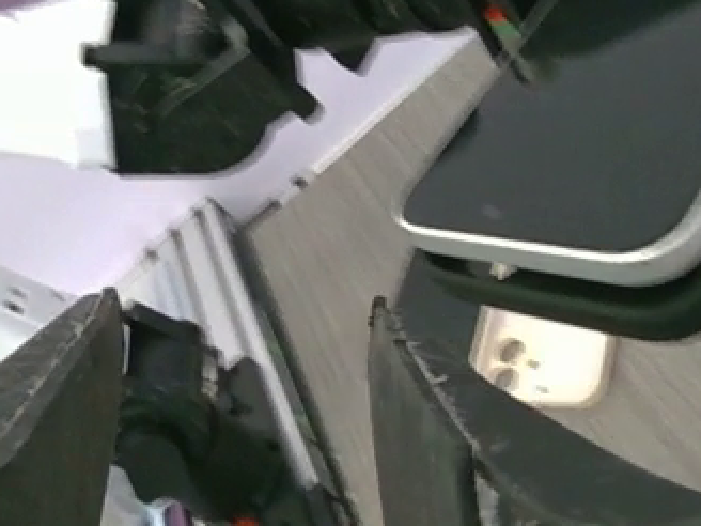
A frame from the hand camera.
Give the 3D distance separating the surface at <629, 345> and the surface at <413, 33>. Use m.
0.252 meters.
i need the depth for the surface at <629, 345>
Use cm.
50.0 centimeters.
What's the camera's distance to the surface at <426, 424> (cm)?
10.1 centimeters.
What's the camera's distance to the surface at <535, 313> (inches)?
7.8 inches.
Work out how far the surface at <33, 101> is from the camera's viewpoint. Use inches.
13.6 inches.
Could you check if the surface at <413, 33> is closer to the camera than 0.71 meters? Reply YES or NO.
YES.
